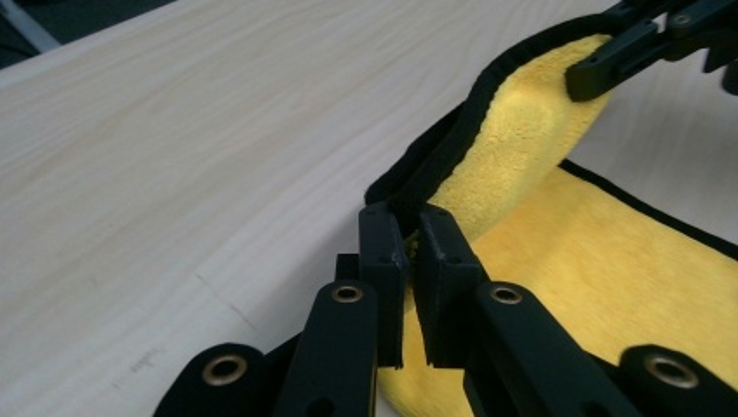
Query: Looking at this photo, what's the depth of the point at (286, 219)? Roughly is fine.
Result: approx. 0.22 metres
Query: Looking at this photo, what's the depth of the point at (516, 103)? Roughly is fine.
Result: approx. 0.16 metres
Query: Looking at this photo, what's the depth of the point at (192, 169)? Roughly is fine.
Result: approx. 0.24 metres
